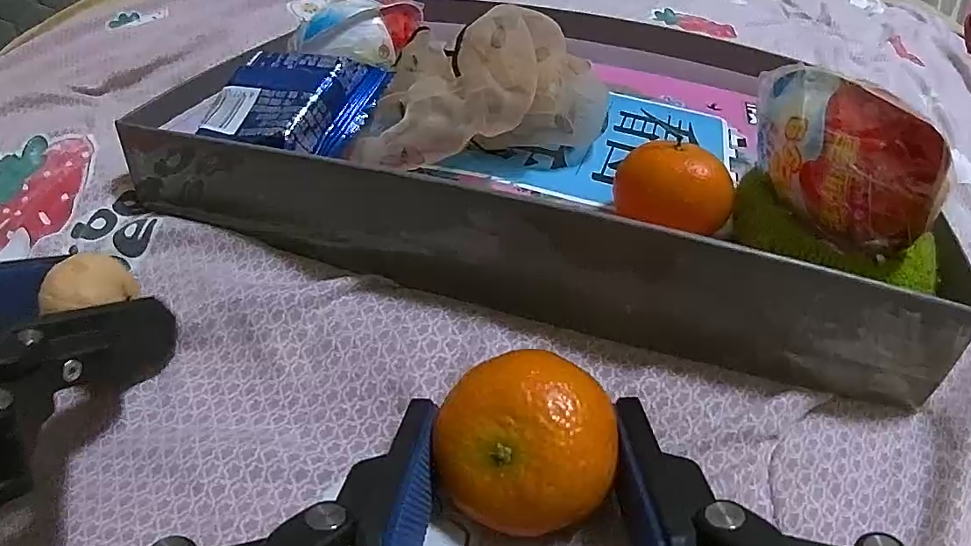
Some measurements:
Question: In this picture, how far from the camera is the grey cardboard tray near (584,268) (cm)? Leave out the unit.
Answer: 13.3

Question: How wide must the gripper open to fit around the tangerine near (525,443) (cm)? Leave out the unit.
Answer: 3.7

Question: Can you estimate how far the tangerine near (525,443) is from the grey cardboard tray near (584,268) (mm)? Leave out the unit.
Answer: 52

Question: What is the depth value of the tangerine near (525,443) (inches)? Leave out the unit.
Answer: 3.8

